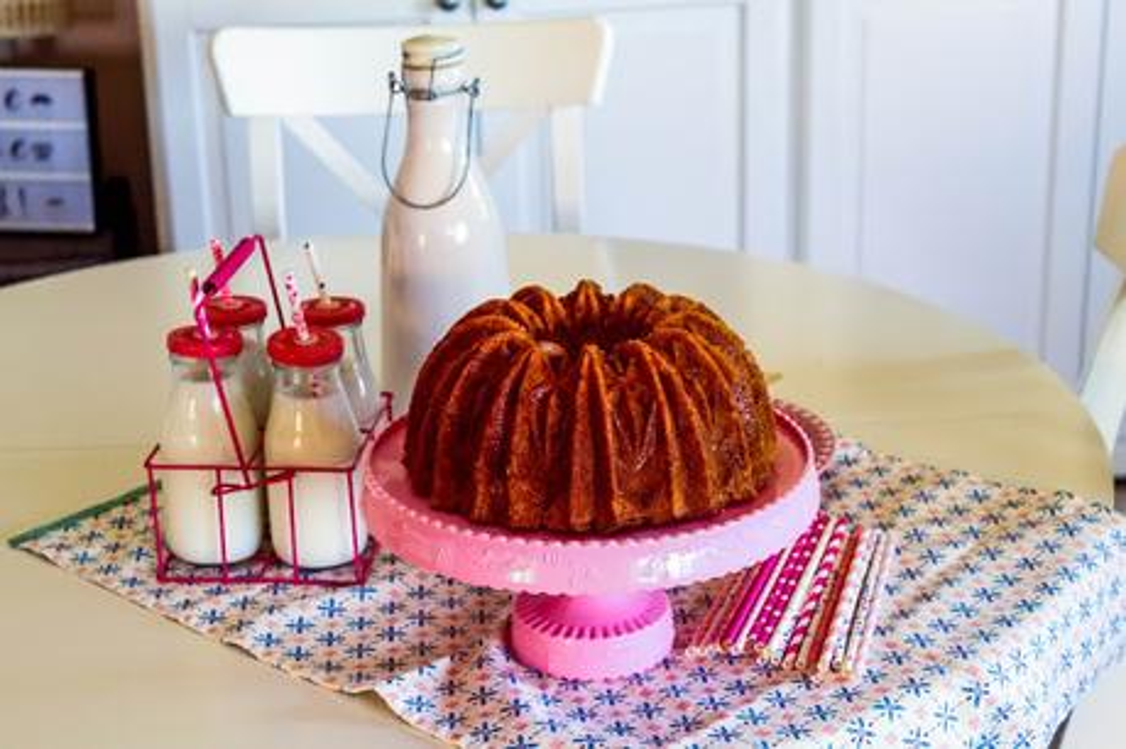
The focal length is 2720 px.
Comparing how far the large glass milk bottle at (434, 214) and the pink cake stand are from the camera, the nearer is the pink cake stand.
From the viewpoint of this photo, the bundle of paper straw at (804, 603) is 1.8 m away.
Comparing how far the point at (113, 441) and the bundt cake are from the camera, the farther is the point at (113, 441).
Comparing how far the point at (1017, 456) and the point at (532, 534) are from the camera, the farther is the point at (1017, 456).
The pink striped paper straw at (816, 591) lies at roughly 1.8 m from the camera.
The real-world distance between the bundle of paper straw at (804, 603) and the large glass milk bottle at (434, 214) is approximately 0.4 m.
